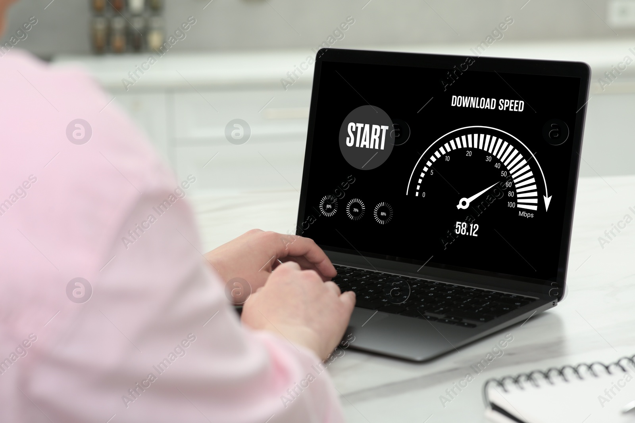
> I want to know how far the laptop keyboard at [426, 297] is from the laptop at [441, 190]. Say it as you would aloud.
Twelve centimetres
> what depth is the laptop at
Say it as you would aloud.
Ninety-six centimetres
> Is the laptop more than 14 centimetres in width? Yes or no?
Yes
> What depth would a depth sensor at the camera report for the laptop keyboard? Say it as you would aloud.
Eighty-nine centimetres
